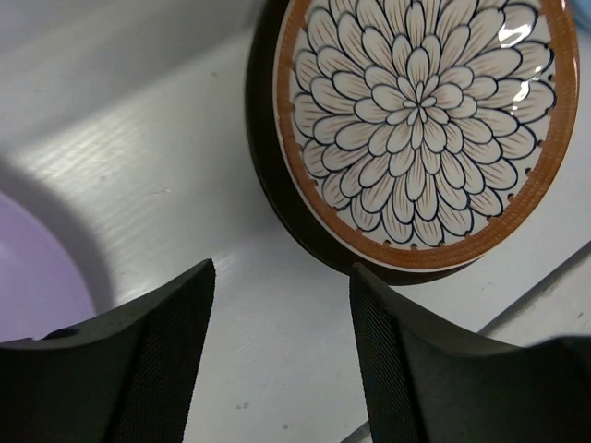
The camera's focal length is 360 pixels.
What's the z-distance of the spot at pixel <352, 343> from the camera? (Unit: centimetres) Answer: Around 27.2 centimetres.
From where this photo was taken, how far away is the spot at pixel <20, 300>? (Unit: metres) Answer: I'd estimate 0.198 metres.
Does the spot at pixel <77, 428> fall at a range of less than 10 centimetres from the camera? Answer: yes
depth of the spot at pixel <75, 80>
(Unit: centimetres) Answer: Maybe 19.0 centimetres.
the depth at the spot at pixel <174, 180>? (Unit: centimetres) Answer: About 21.4 centimetres.
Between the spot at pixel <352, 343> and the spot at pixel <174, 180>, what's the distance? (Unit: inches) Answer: Straight line: 6.8 inches.
